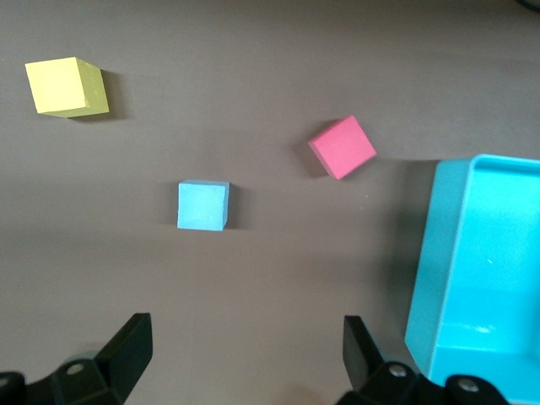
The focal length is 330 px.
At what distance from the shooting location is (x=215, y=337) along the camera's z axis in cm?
52.6

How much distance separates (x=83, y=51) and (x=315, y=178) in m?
0.373

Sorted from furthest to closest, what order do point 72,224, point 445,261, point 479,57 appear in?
point 72,224
point 479,57
point 445,261

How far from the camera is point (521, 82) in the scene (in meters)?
0.461

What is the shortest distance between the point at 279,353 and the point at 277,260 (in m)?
0.160

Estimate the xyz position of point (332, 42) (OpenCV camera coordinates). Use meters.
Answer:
(0.084, -0.224, 0.451)

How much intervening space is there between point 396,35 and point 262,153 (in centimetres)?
24.7

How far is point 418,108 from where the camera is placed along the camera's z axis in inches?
18.38

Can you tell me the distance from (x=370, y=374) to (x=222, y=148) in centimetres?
40.5

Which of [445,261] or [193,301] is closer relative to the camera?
[445,261]

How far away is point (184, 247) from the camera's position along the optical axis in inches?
19.68

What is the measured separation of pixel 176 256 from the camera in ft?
1.647

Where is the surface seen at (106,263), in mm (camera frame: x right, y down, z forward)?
(-257, 93, 504)

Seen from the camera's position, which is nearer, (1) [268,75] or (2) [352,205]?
(1) [268,75]

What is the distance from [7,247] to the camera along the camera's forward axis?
0.499 m

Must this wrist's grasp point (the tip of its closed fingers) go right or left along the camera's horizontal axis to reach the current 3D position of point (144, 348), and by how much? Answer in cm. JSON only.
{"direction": "left", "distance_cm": 4.5}

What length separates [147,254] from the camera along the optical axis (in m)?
0.501

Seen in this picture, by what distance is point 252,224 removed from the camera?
0.494 meters

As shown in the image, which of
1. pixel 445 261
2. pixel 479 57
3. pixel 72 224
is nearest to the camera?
pixel 445 261

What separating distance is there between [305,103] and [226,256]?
256 millimetres

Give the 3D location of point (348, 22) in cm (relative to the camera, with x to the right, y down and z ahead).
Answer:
(10.5, -25.0, 44.7)

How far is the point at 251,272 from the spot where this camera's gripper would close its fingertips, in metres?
0.347

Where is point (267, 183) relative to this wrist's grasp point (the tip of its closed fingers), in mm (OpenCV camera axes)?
(5, -90, 321)

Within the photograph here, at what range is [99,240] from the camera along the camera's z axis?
1.632ft

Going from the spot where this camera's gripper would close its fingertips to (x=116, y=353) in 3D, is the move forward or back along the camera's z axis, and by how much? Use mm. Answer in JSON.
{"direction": "back", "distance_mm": 48}

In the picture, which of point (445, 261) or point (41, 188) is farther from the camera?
point (41, 188)
